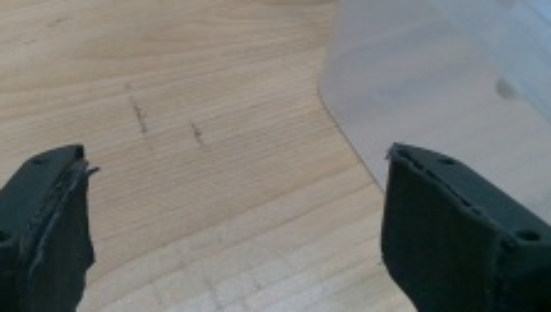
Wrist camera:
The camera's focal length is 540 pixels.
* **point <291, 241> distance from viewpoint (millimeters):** 209
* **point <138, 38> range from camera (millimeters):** 257
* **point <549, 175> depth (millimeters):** 153
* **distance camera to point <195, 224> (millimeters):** 207
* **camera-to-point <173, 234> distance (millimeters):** 204
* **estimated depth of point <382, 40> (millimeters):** 194
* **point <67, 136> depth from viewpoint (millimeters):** 222
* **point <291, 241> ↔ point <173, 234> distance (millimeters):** 45
